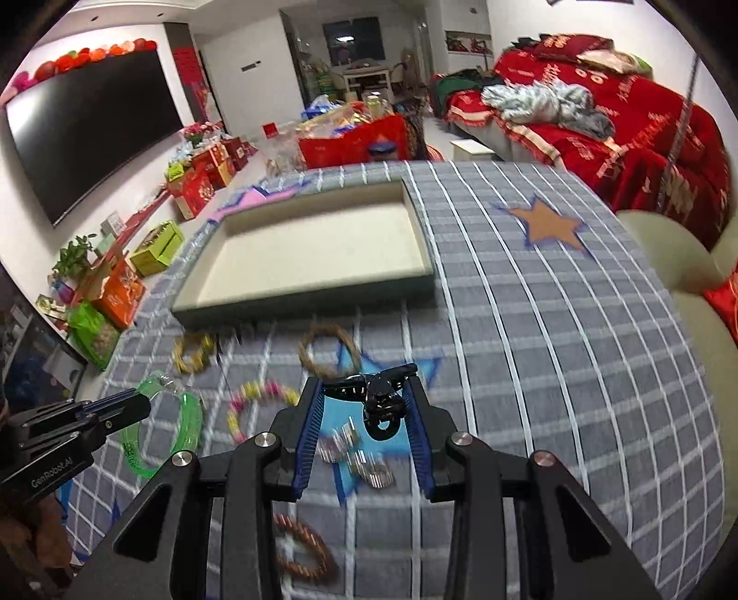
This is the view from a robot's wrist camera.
In this image, the depth of the black hair clip at (380,399) is roughly 11.6 centimetres.
In this image, the depth of the spot at (327,236) is roughly 35.5 centimetres.
Ranking the spot at (395,538) and the spot at (300,340) by depth, the farther comes out as the spot at (300,340).
